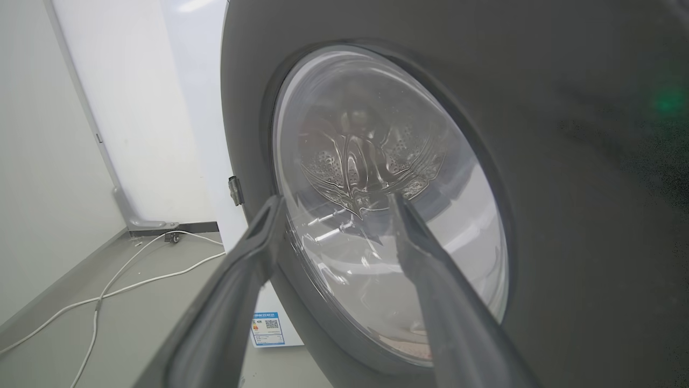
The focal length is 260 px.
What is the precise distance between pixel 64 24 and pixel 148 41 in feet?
0.953

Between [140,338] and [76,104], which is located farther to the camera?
[76,104]

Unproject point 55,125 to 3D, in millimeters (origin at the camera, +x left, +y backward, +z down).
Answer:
(957, -837, -207)

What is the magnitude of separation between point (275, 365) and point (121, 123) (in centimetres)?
101.6

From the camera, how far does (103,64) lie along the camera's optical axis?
35.16 inches

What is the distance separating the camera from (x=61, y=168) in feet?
2.814

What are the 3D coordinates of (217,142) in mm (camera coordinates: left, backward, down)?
(200, -423, -71)

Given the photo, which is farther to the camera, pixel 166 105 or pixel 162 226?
pixel 162 226

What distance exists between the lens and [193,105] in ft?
1.312

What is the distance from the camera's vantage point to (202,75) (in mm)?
383

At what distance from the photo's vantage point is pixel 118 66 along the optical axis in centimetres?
89.7

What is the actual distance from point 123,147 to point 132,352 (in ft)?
2.462

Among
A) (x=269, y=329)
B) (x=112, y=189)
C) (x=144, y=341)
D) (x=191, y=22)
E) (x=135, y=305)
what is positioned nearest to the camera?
(x=191, y=22)

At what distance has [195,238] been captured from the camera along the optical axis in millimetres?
1148

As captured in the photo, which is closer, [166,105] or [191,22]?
[191,22]

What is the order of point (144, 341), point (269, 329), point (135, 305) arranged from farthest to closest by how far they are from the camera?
point (135, 305) > point (144, 341) > point (269, 329)

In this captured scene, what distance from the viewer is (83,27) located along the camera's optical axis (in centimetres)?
84.1

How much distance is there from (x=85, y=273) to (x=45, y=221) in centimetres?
25.4

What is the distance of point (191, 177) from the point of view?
108.4 centimetres

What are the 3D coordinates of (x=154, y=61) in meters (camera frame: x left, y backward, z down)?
(0.650, -0.898, -0.435)

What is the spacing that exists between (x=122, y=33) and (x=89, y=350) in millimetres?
983

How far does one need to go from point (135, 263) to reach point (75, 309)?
22.7 cm

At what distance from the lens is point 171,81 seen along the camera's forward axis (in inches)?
35.86
